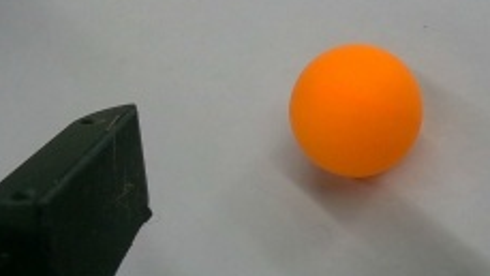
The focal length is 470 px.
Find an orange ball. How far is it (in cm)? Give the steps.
Pixel: (356, 105)
Edge pixels: (289, 111), (422, 111)
Span in pixels = 422 - 289 = 133 px
Actual span ≈ 3.8 cm
Depth = focal length · actual span / span in pixels = 470 · 3.8 / 133 = 13.4 cm
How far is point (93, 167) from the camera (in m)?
0.079
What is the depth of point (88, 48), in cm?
21.8
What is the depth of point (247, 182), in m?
0.160
